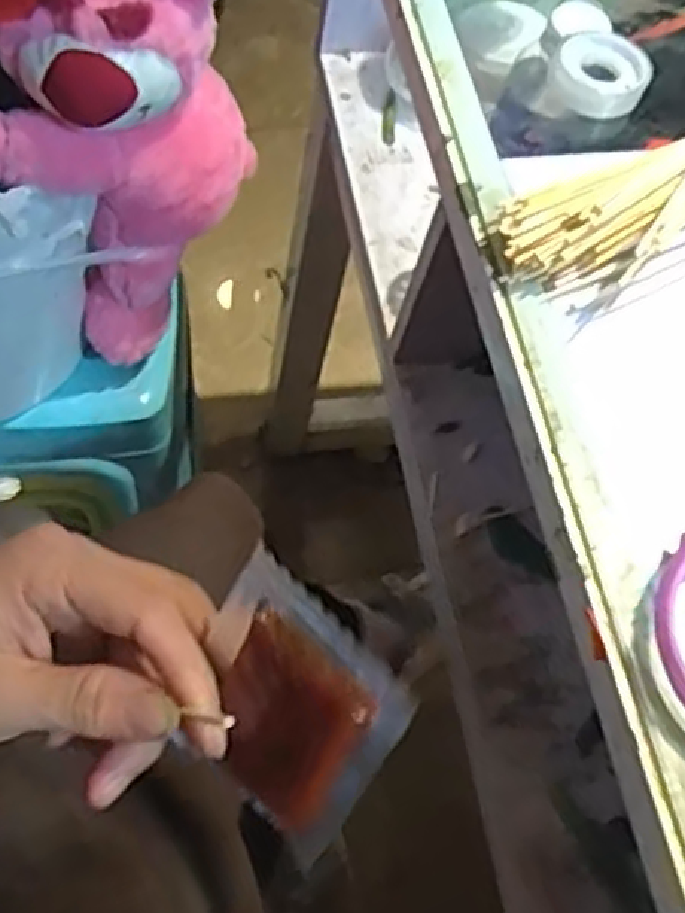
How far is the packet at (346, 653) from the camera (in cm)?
25.7
